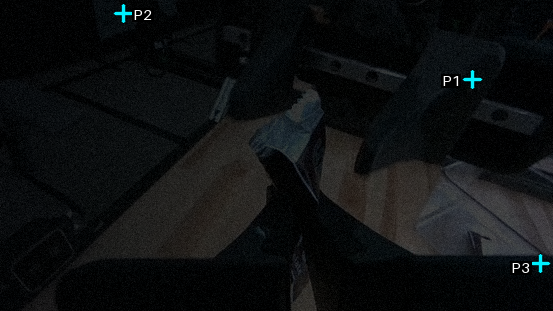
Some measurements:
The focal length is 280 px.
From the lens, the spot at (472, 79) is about 11 cm away.
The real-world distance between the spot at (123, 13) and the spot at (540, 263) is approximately 298 cm.
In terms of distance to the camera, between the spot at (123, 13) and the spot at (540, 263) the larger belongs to the spot at (123, 13).
